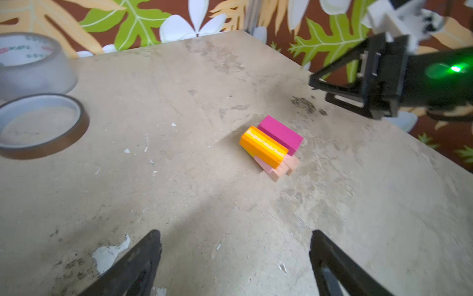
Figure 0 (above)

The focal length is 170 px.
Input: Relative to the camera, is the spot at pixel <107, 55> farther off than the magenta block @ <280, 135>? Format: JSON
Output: {"result": true}
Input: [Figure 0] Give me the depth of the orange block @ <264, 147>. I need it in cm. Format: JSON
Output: {"result_cm": 21.6}
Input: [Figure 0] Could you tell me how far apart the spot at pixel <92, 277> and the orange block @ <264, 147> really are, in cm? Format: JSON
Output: {"result_cm": 20.4}
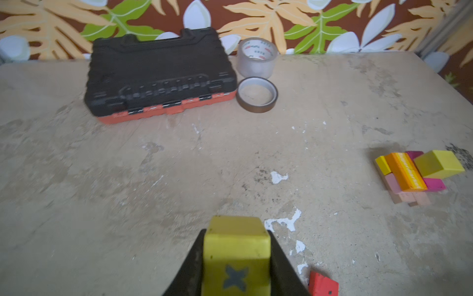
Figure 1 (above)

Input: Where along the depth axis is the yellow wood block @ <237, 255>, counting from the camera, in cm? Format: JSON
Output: {"result_cm": 7.0}
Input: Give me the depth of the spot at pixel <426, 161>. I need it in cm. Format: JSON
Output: {"result_cm": 24.5}
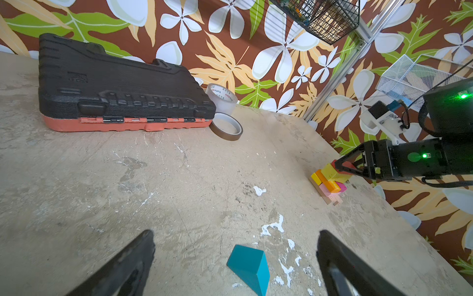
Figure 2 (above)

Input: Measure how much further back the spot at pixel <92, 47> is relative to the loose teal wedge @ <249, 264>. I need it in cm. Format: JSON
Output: {"result_cm": 10.5}
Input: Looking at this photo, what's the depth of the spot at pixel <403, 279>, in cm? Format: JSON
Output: {"result_cm": 34.0}
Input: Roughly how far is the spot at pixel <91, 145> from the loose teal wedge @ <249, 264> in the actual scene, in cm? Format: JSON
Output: {"result_cm": 26.4}
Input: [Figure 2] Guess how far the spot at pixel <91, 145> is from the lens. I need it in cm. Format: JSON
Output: {"result_cm": 23.8}
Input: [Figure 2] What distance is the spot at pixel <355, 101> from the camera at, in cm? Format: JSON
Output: {"result_cm": 73.0}
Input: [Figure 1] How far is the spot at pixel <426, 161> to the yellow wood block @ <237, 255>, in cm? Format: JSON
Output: {"result_cm": 33.3}
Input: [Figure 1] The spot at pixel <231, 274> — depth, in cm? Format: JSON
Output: {"result_cm": 7.0}
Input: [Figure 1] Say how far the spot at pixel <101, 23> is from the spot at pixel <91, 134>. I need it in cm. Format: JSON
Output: {"result_cm": 25.7}
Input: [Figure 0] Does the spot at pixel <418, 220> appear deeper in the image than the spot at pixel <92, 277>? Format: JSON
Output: {"result": true}
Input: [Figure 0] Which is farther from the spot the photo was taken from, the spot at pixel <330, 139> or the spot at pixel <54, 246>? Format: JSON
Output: {"result": "spot at pixel <330, 139>"}
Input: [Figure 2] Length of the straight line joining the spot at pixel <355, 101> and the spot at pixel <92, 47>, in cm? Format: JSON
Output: {"result_cm": 90.3}
